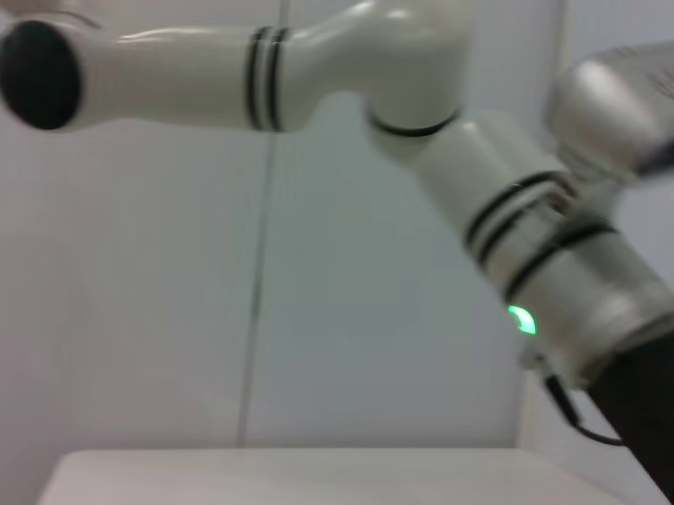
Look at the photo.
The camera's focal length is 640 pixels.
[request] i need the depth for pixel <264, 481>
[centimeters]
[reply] Around 59.6 cm.
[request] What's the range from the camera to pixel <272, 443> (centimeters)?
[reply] Estimated at 69.9 cm.
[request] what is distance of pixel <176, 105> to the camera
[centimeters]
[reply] Around 35.6 cm.
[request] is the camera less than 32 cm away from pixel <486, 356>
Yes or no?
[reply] no
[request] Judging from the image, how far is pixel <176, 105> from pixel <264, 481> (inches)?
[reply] The distance is about 14.9 in.
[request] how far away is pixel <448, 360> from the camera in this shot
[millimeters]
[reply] Estimated at 758 mm.
